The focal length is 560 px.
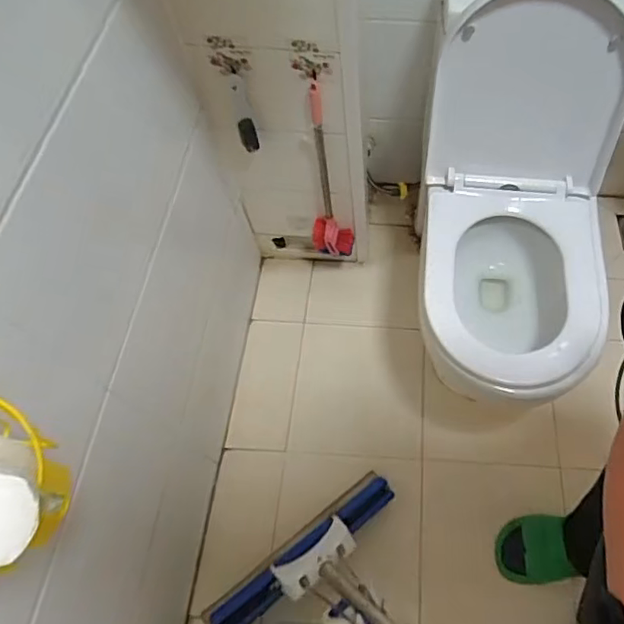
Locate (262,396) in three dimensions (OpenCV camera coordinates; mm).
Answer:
(-105, 183, 1392)

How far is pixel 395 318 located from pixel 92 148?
32.54 inches

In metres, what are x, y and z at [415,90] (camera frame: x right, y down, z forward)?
(0.259, -0.555, 1.299)

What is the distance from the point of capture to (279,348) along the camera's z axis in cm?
143.0

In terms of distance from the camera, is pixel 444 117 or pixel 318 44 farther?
pixel 444 117

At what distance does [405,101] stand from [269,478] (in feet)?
3.11

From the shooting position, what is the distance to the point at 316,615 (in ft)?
3.89

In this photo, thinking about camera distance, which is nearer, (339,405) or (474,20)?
(474,20)

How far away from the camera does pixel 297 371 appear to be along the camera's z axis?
1.42 m

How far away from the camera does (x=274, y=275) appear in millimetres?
1498

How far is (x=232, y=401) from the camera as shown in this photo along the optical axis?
1.36 metres

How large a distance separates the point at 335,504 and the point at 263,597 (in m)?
0.20

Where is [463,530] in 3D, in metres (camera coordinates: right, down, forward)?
(0.323, 0.445, 1.228)

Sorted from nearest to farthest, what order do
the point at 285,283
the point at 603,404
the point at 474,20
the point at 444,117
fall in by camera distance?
the point at 474,20, the point at 444,117, the point at 603,404, the point at 285,283

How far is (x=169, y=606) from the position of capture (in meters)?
1.25

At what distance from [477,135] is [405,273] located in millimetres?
558

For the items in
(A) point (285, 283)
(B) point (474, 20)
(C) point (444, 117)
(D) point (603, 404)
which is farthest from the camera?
(A) point (285, 283)

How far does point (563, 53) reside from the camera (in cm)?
82.9

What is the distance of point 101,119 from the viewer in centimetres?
88.2

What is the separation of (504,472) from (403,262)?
0.58 m

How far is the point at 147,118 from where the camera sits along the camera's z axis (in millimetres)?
930

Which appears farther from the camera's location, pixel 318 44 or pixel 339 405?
pixel 339 405

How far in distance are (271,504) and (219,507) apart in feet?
0.36
